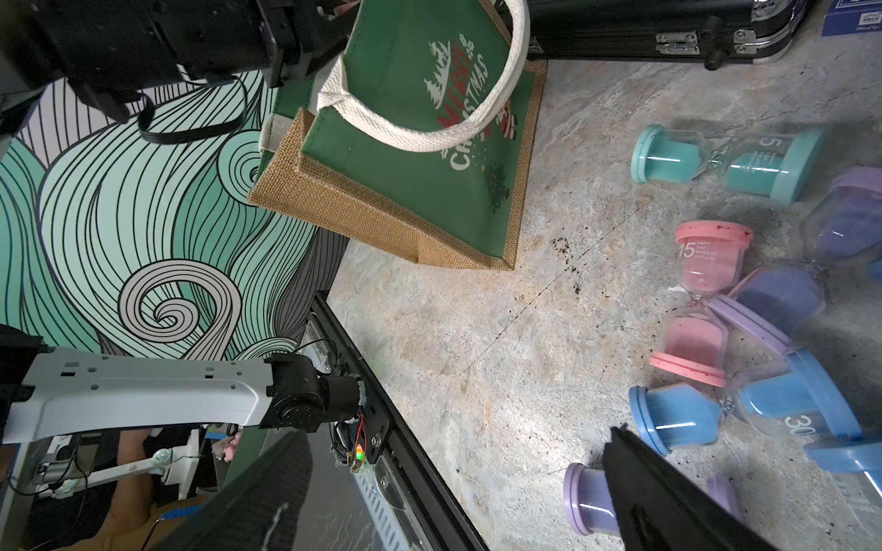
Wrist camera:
What's the fingertip-to-target distance if the target is the bag at <436, 207> (cm)? A rough figure will do.
Around 22 cm.
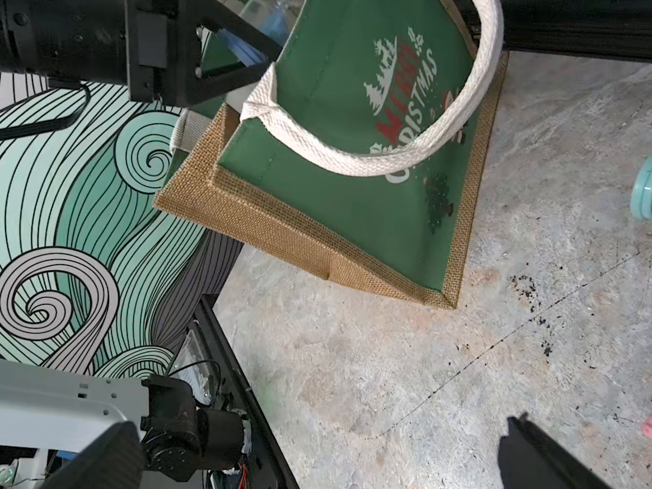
What's the fingertip-to-target distance if the target is the bag at <376, 84> (cm)? A rough figure will do.
Around 23 cm.
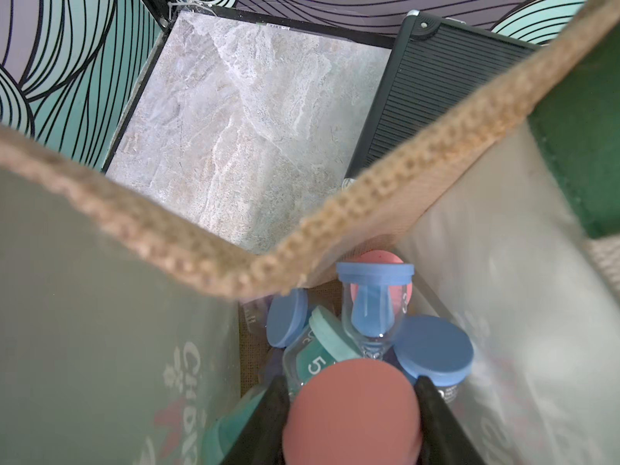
What's the fingertip-to-target distance if the target is the black case at <446, 57> (cm)? A rough figure will do.
Around 29 cm.
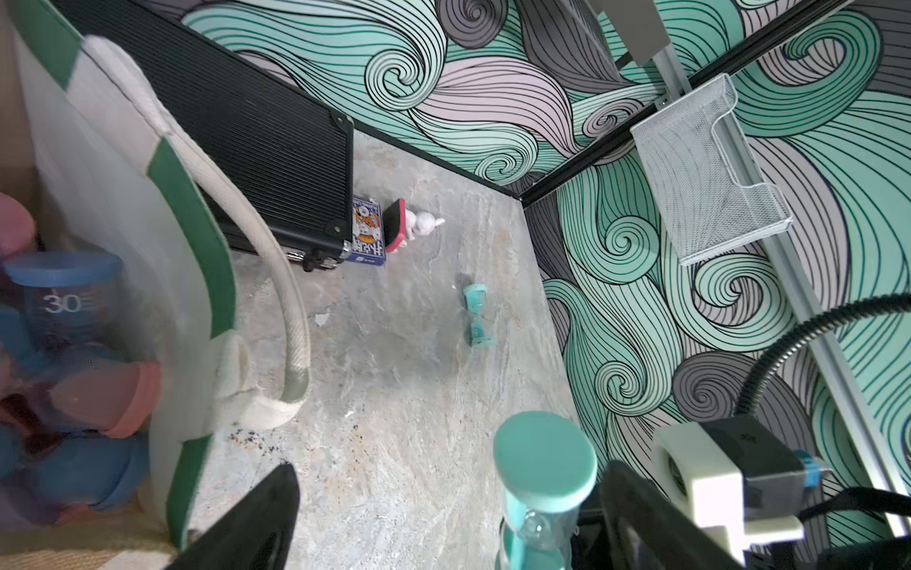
What's the fingertip-to-target distance if the target is the black case at <273, 137> (cm)? A rough figure will do.
Around 39 cm.
